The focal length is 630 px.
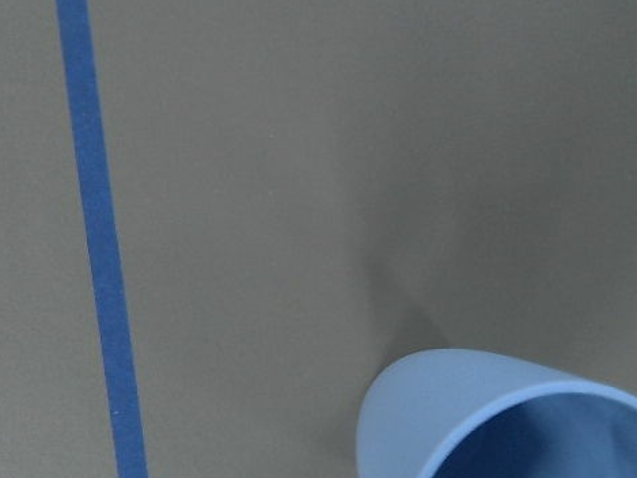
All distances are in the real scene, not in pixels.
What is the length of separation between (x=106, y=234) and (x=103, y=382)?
2.08 inches

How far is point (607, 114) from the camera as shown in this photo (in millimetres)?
251

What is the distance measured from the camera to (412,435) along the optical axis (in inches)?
6.17

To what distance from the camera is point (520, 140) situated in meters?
0.247

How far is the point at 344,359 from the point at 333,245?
0.044 meters

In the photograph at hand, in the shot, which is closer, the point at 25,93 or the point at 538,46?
the point at 25,93

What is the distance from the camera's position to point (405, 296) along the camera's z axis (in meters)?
0.243

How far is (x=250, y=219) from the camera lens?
0.771 ft

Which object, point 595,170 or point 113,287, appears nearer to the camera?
point 113,287

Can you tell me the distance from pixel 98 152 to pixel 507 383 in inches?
6.27

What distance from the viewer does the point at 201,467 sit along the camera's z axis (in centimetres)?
23.4

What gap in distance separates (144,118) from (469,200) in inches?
4.89

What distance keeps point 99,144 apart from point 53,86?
24mm

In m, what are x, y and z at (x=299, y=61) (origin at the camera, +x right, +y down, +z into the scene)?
(-0.007, -0.065, 0.236)

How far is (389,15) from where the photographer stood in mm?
239

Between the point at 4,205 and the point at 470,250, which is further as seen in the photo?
the point at 470,250

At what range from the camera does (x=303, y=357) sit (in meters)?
0.239

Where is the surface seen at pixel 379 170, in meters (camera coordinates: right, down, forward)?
(0.023, -0.026, 0.241)

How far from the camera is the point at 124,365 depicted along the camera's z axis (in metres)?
0.231

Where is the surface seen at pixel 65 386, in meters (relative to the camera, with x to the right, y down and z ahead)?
(-0.089, 0.052, 0.229)

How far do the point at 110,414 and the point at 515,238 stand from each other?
0.166 meters
